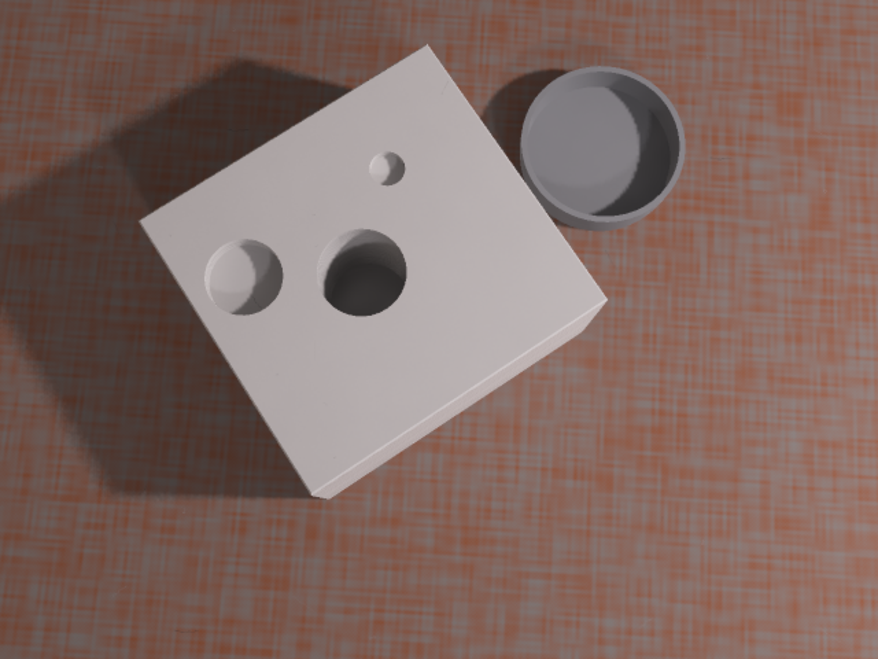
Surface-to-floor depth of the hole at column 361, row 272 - 1.6 inches
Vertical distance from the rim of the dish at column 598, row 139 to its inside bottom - 0.4 inches
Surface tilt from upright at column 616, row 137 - 90°
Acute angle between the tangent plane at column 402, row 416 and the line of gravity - 90°
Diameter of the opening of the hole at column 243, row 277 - 0.9 inches
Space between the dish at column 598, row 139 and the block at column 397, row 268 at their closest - 0.5 inches
